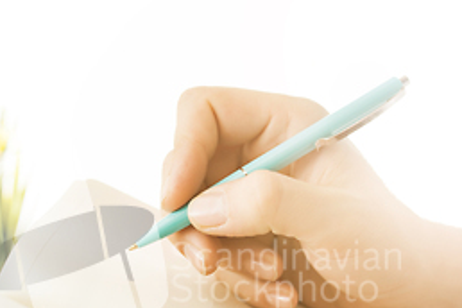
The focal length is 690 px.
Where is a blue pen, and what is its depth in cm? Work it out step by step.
Position in the image: (294, 149)
Endpoints: (133, 246), (405, 81)
Apparent size = √((405 - 133)² + (246 - 81)²) = 318 px
Real size ≈ 13.2 cm
Distance = focal length · real size / apparent size = 690 · 13.2 / 318 = 28.6 cm
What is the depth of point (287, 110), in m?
0.344
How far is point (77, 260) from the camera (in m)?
0.277
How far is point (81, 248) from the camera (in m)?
0.284
